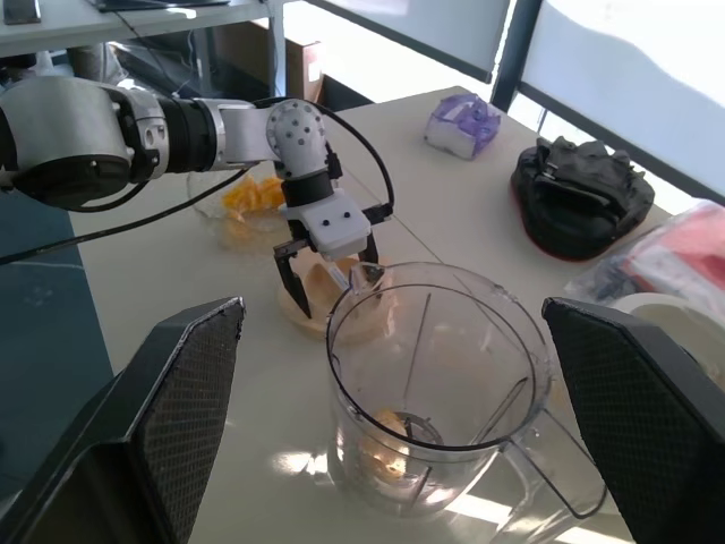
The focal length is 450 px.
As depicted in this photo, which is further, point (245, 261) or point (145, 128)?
point (245, 261)

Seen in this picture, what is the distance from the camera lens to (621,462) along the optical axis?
7.4cm

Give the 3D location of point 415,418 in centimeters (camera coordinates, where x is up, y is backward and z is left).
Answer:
(-13.4, -40.8, -5.2)

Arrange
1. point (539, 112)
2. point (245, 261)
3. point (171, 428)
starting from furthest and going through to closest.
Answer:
point (539, 112) > point (245, 261) > point (171, 428)

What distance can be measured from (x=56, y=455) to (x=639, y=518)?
0.278 feet

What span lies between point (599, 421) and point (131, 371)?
0.261 feet

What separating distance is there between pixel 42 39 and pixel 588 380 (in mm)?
1289

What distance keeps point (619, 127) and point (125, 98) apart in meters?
0.93

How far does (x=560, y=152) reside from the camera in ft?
2.17

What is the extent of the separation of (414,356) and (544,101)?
921 millimetres

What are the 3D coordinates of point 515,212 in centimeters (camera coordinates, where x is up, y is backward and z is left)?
(8.7, -66.0, -23.3)

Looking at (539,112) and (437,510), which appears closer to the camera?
(437,510)

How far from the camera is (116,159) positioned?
0.29 m

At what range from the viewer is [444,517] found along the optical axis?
35.9cm

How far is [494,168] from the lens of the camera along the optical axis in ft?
2.40

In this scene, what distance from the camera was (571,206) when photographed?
0.59 meters

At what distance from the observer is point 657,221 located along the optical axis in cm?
65.9

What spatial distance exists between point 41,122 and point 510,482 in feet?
1.42

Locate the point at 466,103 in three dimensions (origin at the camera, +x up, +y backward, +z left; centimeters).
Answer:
(29.3, -77.8, -18.9)

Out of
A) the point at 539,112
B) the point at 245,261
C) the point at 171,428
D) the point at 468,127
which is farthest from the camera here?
the point at 539,112

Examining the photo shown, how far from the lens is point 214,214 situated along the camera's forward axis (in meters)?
0.57

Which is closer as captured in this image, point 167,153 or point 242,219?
point 167,153

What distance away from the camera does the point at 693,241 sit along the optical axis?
0.53 m
